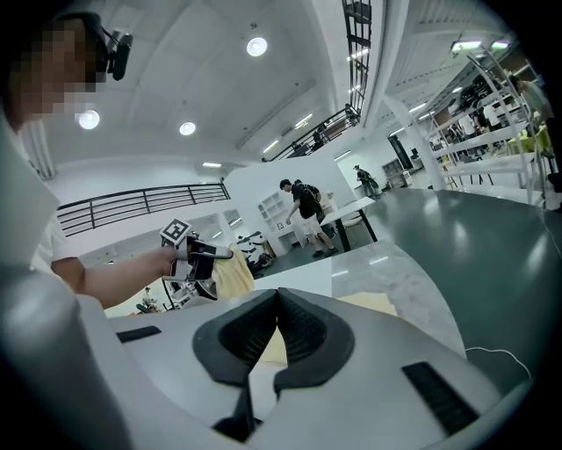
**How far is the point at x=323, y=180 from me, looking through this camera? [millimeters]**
Roughly 3632 millimeters from the viewpoint.

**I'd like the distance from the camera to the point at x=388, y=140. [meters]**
The point at x=388, y=140 sits about 4.179 meters away.

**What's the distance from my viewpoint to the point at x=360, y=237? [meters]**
Roughly 2.320 meters.

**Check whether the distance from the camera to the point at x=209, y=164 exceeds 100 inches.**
Yes

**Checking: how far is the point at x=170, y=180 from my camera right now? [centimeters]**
Close to 367.2 centimeters.

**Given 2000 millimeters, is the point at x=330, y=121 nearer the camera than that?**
No

